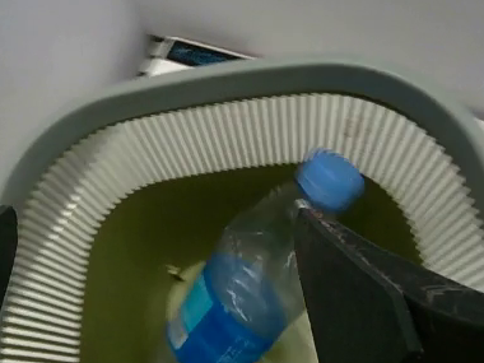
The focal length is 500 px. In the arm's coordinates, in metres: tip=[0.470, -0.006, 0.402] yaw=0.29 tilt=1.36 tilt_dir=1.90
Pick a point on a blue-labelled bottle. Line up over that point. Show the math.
Blue-labelled bottle: pixel (234, 321)
Where the gripper would land: (219, 326)
Gap right in the picture ≈ 0.010 m
Gap up in the picture ≈ 0.001 m
Picture right, in the arm's axes = (cos(yaw), sin(yaw)) = (cos(0.29), sin(0.29)) = (0.958, 0.286)
Picture up, in the arm's axes = (-sin(yaw), cos(yaw)) = (-0.286, 0.958)
Move = gap right * picture right + gap up * picture up = 0.010 * (0.958, 0.286) + 0.001 * (-0.286, 0.958) = (0.009, 0.004) m
Goal = tip + move = (0.470, -0.006) + (0.009, 0.004) = (0.479, -0.002) m
Length of the move = sqrt(0.009^2 + 0.004^2) = 0.010 m
Lined up already (within 0.02 m)? 0.010 < 0.02, so yes
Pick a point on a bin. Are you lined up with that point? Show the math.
Bin: pixel (69, 186)
Where the gripper would land: (219, 326)
Gap right in the picture ≈ -0.084 m
Gap up in the picture ≈ 0.075 m
Picture right, in the arm's axes = (cos(yaw), sin(yaw)) = (cos(0.29), sin(0.29)) = (0.958, 0.286)
Picture up, in the arm's axes = (-sin(yaw), cos(yaw)) = (-0.286, 0.958)
Move = gap right * picture right + gap up * picture up = -0.084 * (0.958, 0.286) + 0.075 * (-0.286, 0.958) = (-0.102, 0.048) m
Goal = tip + move = (0.470, -0.006) + (-0.102, 0.048) = (0.368, 0.042) m
Length of the move = sqrt((-0.102)^2 + 0.048^2) = 0.113 m
Lined up (within 0.02 m)? 0.113 >= 0.02, so no
